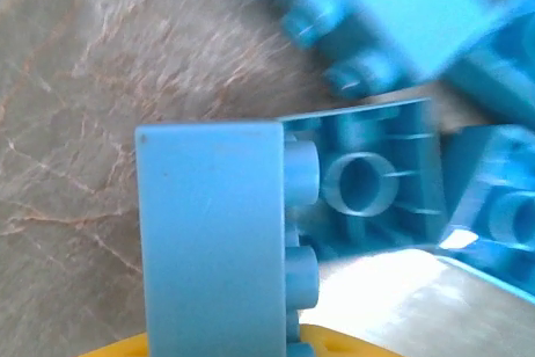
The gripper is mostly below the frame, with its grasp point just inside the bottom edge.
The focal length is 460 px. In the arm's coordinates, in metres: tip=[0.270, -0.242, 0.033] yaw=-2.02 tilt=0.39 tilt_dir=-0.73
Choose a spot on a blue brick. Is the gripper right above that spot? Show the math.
Blue brick: at (212, 284)
Going straight down, the gripper lands at: (235, 349)
Gap right in the image ≈ -0.006 m
Gap up in the image ≈ 0.024 m
Image right, in the arm's axes = (cos(yaw), sin(yaw)) = (cos(-2.02), sin(-2.02)) = (-0.434, -0.901)
Image up, in the arm's axes = (-sin(yaw), cos(yaw)) = (0.901, -0.434)
Move = gap right · image right + gap up · image up = -0.006 · (-0.434, -0.901) + 0.024 · (0.901, -0.434) = (0.024, -0.005) m
Target = tip + move = (0.270, -0.242) + (0.024, -0.005) = (0.294, -0.247) m
Length of the move = √(0.024² + (-0.005)²) = 0.025 m
Lined up (within 0.02 m)? 0.025 ≥ 0.02, so no
